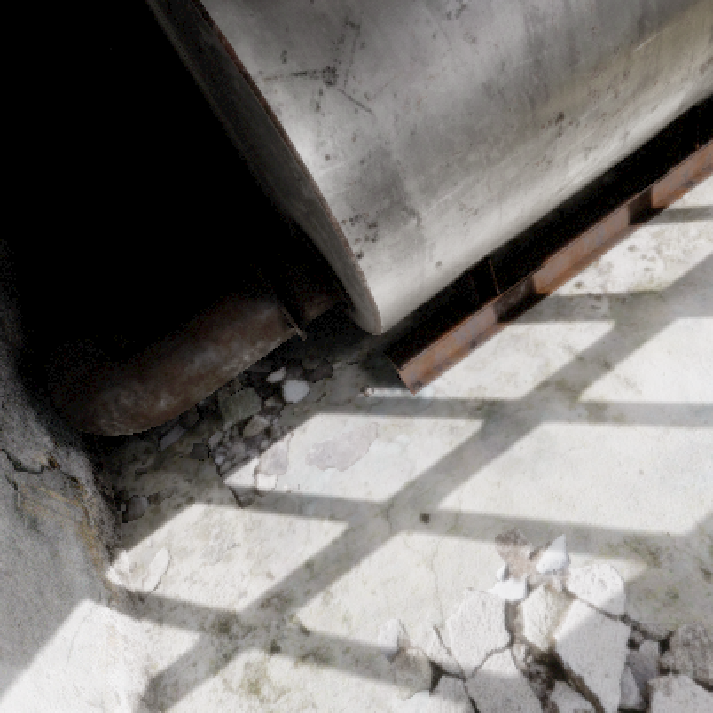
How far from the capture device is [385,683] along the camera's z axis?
3.45 m

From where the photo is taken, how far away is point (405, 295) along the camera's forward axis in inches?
150

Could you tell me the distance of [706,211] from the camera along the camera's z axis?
4.70m

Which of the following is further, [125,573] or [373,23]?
[125,573]

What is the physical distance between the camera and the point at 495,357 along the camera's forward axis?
4.63m

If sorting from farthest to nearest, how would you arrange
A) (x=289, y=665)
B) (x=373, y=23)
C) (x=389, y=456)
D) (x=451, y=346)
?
(x=451, y=346) > (x=389, y=456) > (x=289, y=665) > (x=373, y=23)

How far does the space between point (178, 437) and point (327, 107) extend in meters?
3.68

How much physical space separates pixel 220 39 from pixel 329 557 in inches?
130

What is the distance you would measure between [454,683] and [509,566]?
29.5 inches

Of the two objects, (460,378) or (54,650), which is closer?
(54,650)

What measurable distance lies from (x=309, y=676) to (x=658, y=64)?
4483 millimetres

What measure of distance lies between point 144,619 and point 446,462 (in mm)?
2593

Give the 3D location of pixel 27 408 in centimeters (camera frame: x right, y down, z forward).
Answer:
(-281, 45, 498)

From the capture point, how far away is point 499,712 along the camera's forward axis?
312 centimetres

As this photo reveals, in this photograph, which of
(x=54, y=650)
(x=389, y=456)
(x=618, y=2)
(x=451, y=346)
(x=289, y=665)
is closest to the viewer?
(x=618, y=2)

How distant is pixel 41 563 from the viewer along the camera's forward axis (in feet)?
12.5

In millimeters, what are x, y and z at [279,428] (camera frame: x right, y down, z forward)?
(-669, 634, 5053)

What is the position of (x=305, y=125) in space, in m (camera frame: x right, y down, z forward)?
(-0.24, -1.14, 2.80)

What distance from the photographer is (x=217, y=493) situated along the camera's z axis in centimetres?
488

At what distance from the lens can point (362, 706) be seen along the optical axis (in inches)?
135

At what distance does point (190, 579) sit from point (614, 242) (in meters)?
4.47

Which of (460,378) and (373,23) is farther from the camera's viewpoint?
(460,378)

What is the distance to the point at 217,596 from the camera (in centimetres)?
427
